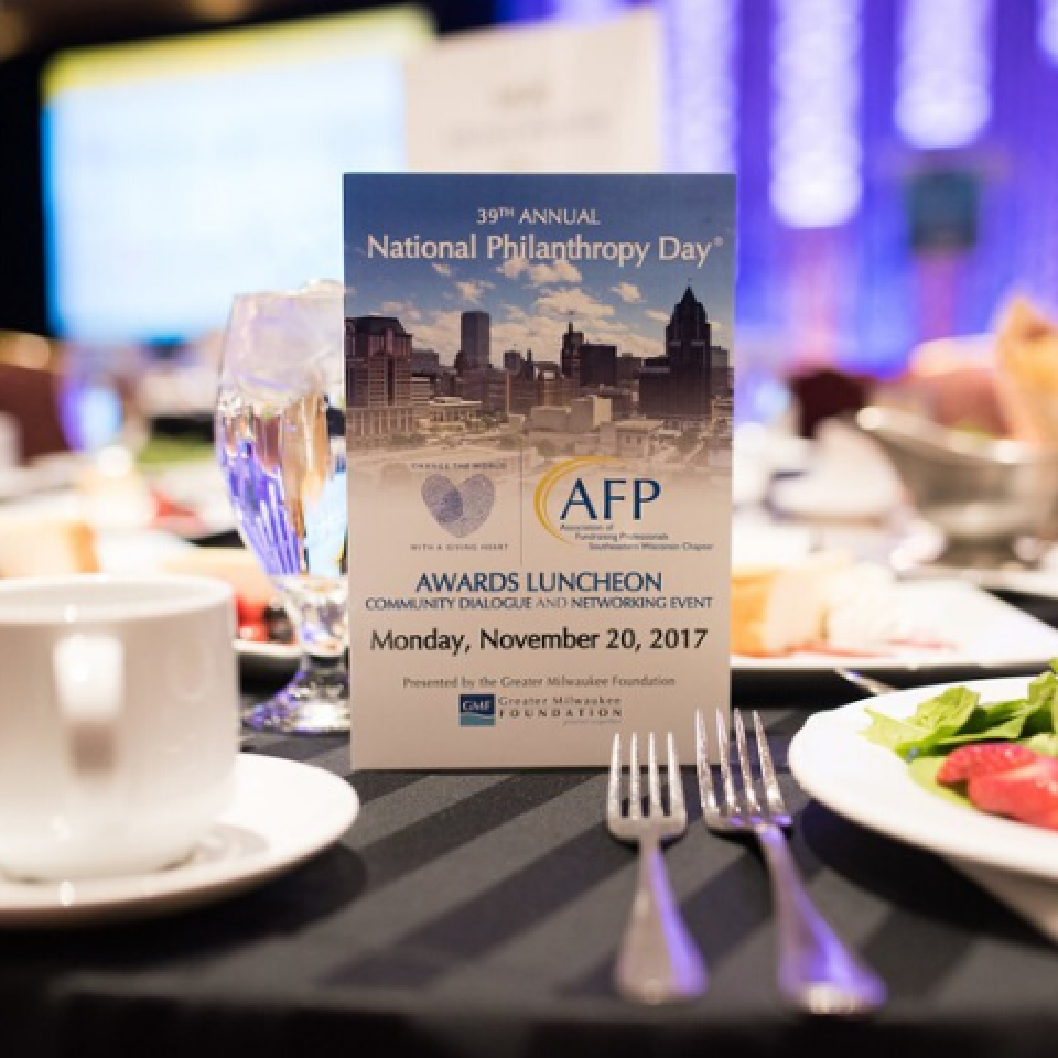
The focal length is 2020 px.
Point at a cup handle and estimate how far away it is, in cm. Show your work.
Pixel: (91, 697)
Edge pixels: (87, 633), (93, 776)
Size in the image = √((93 - 87)² + (776 - 633)²) = 143 px
Physical size ≈ 4.2 cm
Distance from the camera = focal length · physical size / size in the image = 2020 · 4.2 / 143 = 59.3 cm
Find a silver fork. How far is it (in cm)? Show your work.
Pixel: (796, 913)
Edge pixels: (699, 710), (845, 1015)
Size in the image = √((845 - 699)² + (1015 - 710)²) = 338 px
Physical size ≈ 9.0 cm
Distance from the camera = focal length · physical size / size in the image = 2020 · 9.0 / 338 = 53.8 cm
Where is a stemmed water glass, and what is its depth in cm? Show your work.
Pixel: (292, 481)
Edge pixels: (274, 296), (314, 732)
Size in the image = √((314 - 274)² + (732 - 296)²) = 438 px
Physical size ≈ 18.2 cm
Distance from the camera = focal length · physical size / size in the image = 2020 · 18.2 / 438 = 83.9 cm
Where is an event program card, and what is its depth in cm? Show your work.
Pixel: (538, 466)
Edge pixels: (521, 765), (547, 179)
Size in the image = √((547 - 521)² + (765 - 179)²) = 587 px
Physical size ≈ 21.9 cm
Distance from the camera = focal length · physical size / size in the image = 2020 · 21.9 / 587 = 75.4 cm
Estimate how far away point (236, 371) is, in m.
0.841
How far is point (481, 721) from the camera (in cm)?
76.1
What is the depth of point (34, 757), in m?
0.600
